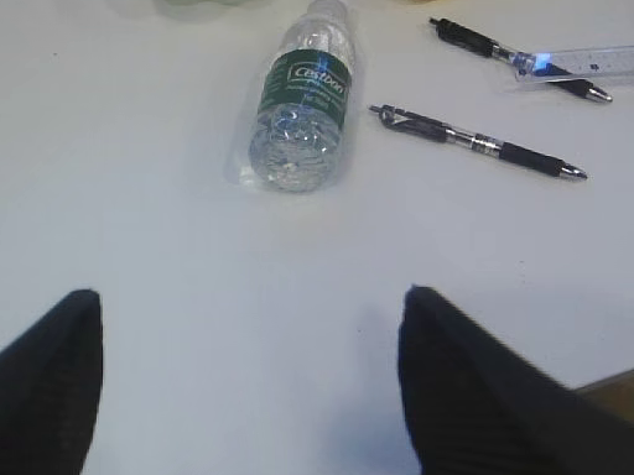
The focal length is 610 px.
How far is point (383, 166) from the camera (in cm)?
42.1
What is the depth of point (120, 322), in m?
0.372
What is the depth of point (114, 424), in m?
0.334
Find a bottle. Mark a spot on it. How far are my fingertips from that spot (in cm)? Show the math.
Where the fingertips would meet: pixel (249, 331), depth ≈ 12.0 cm
Bottle: pixel (294, 149), depth ≈ 38.4 cm
Forward = object depth − fingertip depth = 38.4 − 12.0 = 26.4 cm
Right of the fingertips ≈ 3.3 cm
Down from the fingertips ≈ -4.6 cm
Distance = √(forward² + right² + down²) = √(26.4² + 3.3² + (-4.6)²) = 27.0 cm
